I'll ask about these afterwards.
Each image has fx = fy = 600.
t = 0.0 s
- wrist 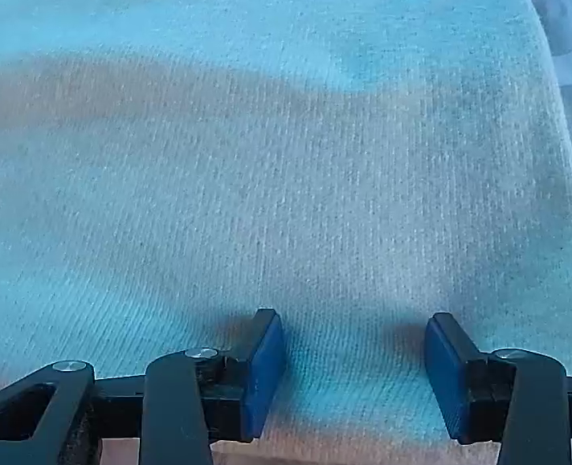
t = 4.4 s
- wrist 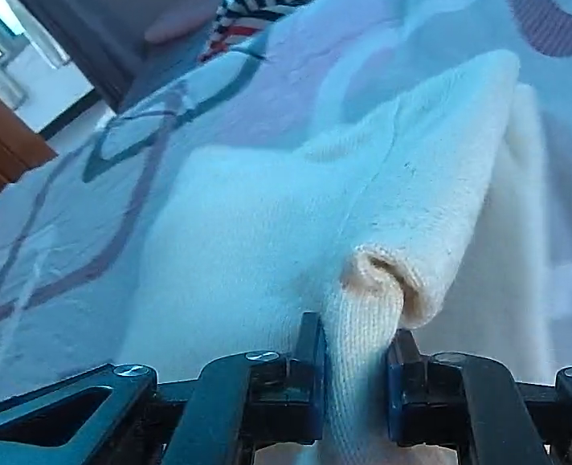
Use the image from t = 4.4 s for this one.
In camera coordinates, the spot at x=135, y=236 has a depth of 45.6 centimetres.
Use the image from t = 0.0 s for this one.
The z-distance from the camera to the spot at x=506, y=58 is 19.9 centimetres.
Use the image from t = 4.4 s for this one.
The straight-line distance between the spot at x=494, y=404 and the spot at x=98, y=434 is 5.4 centimetres.
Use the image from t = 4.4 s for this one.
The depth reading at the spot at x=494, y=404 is 7.9 centimetres.
